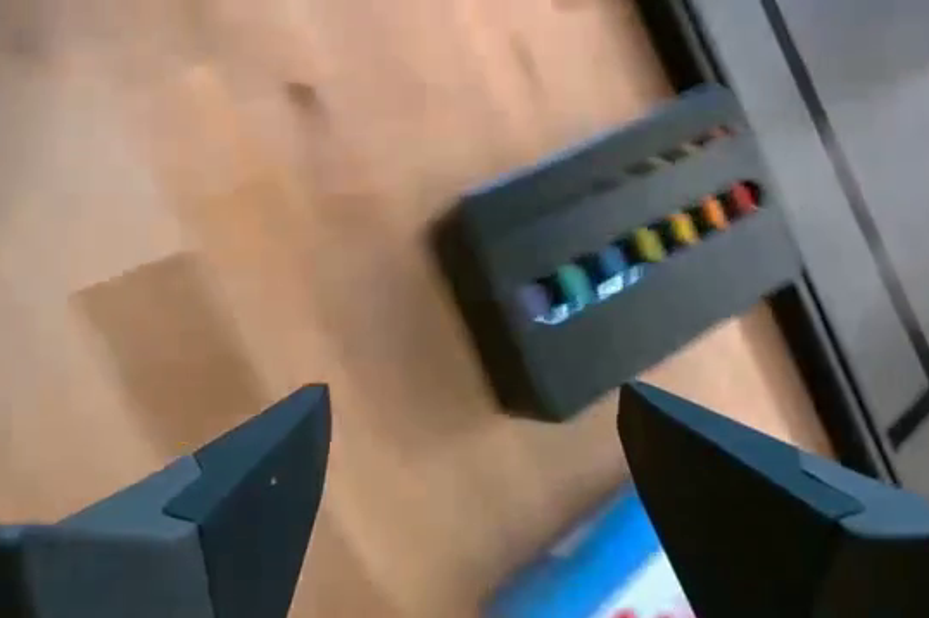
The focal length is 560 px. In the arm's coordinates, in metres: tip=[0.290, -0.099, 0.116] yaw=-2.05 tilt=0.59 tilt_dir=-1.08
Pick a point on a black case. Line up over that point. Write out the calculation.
Black case: pixel (617, 275)
Going straight down, the gripper lands at: (340, 393)
Gap right in the image ≈ 0.113 m
Gap up in the image ≈ 0.051 m
Image right, in the arm's axes = (cos(yaw), sin(yaw)) = (cos(-2.05), sin(-2.05)) = (-0.461, -0.887)
Image up, in the arm's axes = (-sin(yaw), cos(yaw)) = (0.887, -0.461)
Move = gap right * image right + gap up * image up = 0.113 * (-0.461, -0.887) + 0.051 * (0.887, -0.461) = (-0.007, -0.124) m
Goal = tip + move = (0.290, -0.099) + (-0.007, -0.124) = (0.283, -0.223) m
Length of the move = sqrt((-0.007)^2 + (-0.124)^2) = 0.124 m
Lined up before moving (within 0.02 m)? 0.124 >= 0.02, so no
